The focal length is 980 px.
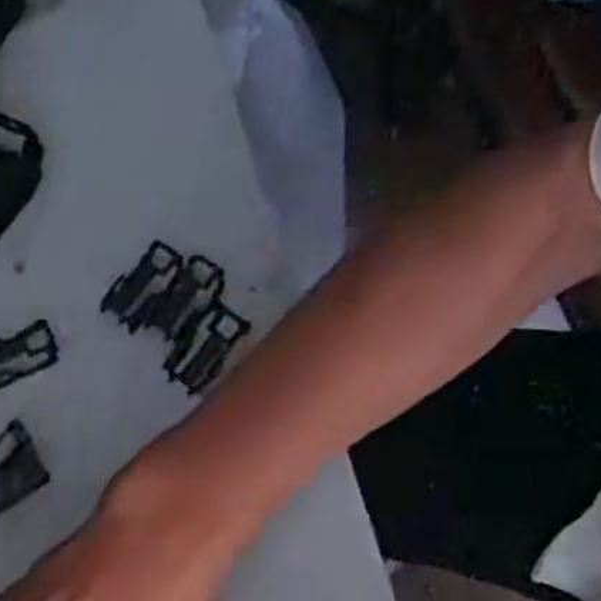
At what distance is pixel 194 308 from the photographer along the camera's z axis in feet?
1.379

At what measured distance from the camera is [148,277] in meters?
0.423

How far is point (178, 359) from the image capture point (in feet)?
1.377

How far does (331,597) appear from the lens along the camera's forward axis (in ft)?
1.245

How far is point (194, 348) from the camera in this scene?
1.377 feet

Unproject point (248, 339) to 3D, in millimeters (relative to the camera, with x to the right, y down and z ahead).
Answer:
(-23, 17, 426)

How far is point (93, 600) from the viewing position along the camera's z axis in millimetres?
314

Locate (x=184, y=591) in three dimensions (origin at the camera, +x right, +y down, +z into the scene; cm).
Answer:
(-3.8, 9.4, 32.5)

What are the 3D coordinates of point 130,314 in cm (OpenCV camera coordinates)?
(-7.3, 0.6, 41.7)

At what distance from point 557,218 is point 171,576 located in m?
0.191

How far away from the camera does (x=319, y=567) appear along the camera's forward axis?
38.2 centimetres

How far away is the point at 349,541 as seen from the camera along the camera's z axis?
38.3cm

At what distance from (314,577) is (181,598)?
72 millimetres

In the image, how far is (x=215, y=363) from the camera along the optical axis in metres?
0.420
